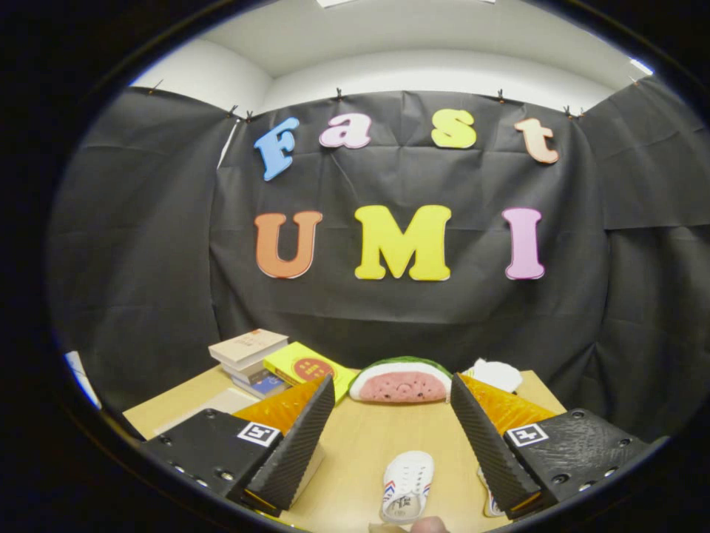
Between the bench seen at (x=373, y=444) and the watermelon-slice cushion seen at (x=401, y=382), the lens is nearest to the bench.
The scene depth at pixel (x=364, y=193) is 91 centimeters.
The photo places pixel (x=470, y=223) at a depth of 79 centimeters.
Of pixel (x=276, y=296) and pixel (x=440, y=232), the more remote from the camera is pixel (x=276, y=296).
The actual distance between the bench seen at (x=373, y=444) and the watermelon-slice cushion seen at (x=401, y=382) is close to 21 centimeters.
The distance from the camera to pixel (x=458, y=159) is 79 centimeters.
